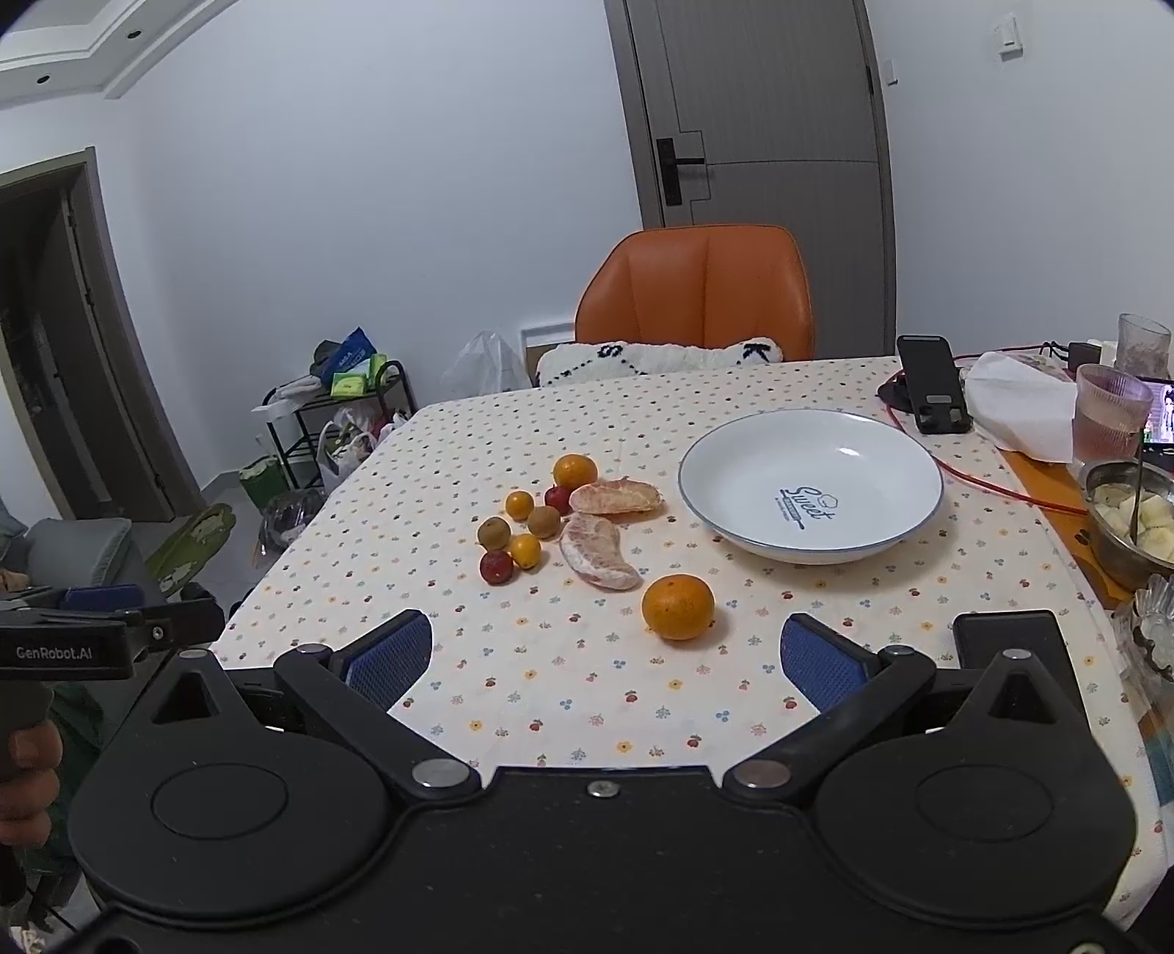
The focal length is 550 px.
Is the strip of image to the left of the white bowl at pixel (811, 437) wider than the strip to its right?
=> yes
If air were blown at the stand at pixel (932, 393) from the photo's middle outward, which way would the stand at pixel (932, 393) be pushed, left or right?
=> right
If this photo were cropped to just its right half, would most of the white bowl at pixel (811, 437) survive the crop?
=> yes
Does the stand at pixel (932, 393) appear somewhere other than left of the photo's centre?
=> yes
